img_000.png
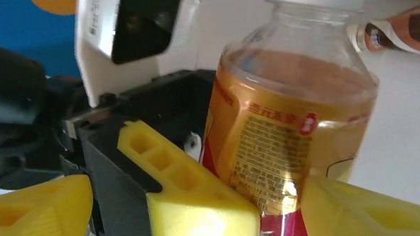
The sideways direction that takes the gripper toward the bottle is right.
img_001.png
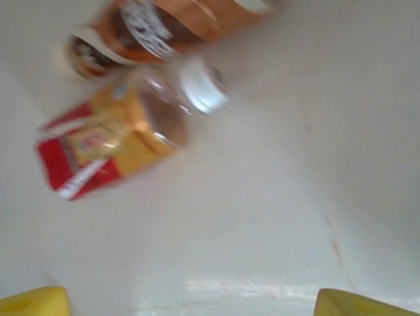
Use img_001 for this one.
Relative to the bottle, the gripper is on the right.
